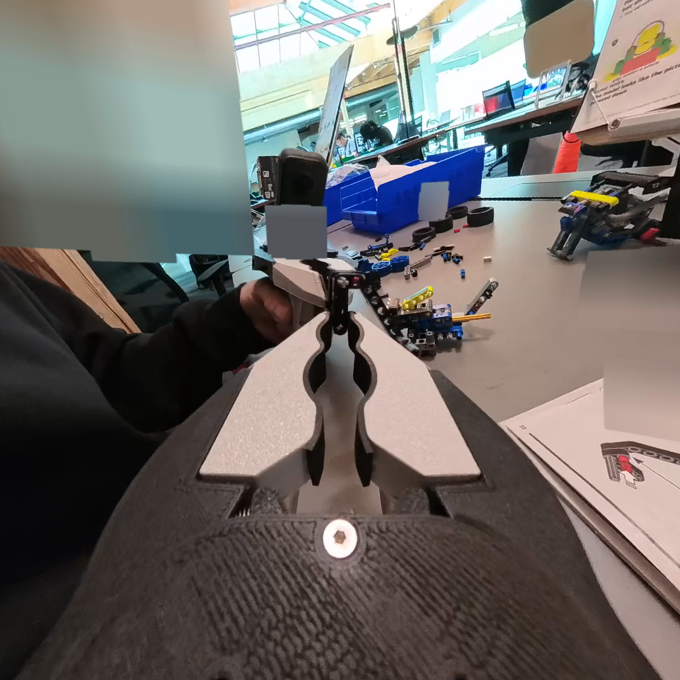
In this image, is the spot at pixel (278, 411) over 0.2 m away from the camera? No
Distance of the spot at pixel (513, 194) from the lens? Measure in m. 0.608 m
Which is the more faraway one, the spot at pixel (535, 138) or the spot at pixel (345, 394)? The spot at pixel (535, 138)
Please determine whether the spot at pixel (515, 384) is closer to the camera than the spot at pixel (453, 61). Yes
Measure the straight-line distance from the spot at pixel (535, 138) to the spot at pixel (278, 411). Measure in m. 3.112 m
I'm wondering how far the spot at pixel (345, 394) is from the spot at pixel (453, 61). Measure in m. 7.052 m
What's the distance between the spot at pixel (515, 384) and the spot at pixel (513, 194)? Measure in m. 0.575 m
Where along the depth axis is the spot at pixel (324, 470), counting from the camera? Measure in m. 0.200 m
